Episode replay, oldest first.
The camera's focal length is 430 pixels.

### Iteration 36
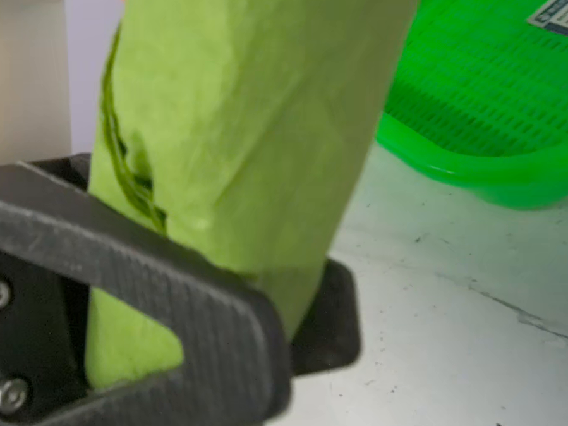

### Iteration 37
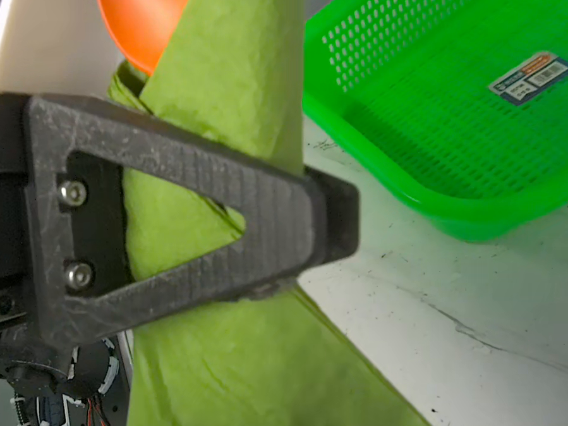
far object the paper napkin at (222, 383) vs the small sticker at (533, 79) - The small sticker.
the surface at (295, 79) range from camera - 85 mm.
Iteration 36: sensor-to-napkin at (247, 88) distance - 52 mm.
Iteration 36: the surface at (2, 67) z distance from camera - 97 mm.
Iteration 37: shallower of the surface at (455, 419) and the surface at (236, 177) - The surface at (236, 177).
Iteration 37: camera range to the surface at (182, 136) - 88 mm.
